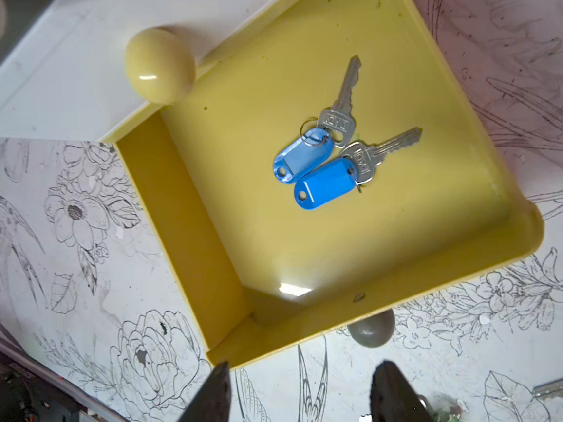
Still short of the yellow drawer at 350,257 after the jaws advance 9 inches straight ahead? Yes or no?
no

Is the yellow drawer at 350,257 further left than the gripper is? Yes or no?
no

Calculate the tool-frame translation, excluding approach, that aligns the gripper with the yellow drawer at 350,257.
right by 1.2 inches; down by 1.9 inches

